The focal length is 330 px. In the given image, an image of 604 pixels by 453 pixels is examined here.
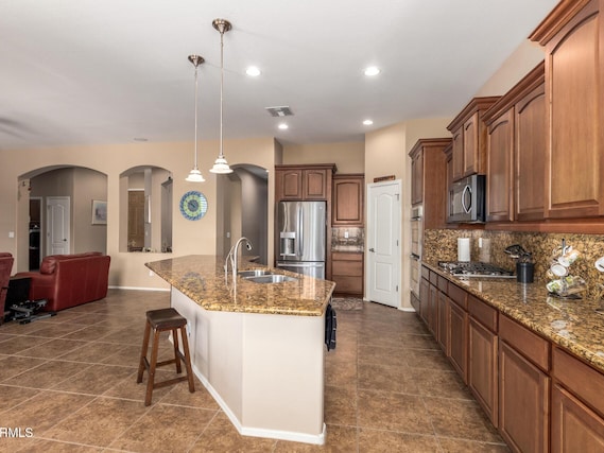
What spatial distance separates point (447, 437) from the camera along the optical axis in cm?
209

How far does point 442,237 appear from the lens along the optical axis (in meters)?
4.25

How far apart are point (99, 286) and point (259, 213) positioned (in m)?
5.09

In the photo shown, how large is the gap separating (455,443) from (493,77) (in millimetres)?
3555

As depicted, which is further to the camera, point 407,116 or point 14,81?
point 407,116

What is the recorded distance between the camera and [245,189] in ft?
27.6

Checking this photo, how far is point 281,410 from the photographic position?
6.57ft

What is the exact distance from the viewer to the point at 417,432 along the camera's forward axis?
84.1 inches

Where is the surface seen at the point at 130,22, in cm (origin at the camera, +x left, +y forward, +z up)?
(138, 265, 164)

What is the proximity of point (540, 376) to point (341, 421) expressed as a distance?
126 centimetres

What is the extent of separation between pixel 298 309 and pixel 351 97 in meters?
3.33

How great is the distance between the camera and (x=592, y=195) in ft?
4.94

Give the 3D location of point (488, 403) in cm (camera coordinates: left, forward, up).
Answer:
(-115, 207, -109)

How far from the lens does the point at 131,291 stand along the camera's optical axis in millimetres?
6436

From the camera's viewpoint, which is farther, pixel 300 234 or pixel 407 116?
pixel 300 234

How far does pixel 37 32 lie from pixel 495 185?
4065 millimetres

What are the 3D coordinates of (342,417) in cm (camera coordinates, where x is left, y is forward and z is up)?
(-27, 227, -131)

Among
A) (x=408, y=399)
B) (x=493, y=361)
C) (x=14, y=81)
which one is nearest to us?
(x=493, y=361)

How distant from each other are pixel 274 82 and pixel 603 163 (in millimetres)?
3168

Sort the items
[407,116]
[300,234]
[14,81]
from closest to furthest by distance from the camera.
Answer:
[14,81] → [407,116] → [300,234]

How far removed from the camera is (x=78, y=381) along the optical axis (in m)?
2.74

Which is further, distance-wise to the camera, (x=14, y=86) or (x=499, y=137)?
(x=14, y=86)

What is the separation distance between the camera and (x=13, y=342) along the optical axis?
3.62 m
